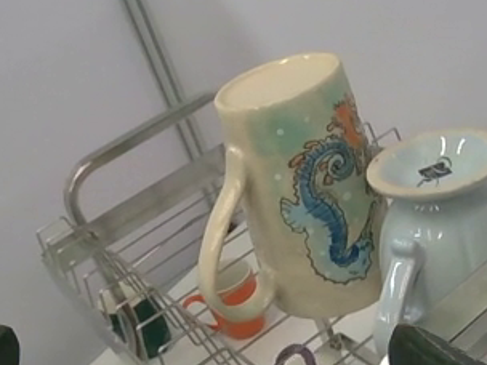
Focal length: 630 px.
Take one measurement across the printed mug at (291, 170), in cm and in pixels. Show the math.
Real span ≈ 15.4 cm
Edge pixels: (291, 56), (291, 314)
Span in pixels = 314 - 56 = 258 px
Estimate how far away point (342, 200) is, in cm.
34.8
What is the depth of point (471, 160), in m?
0.30
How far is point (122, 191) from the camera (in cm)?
108.5
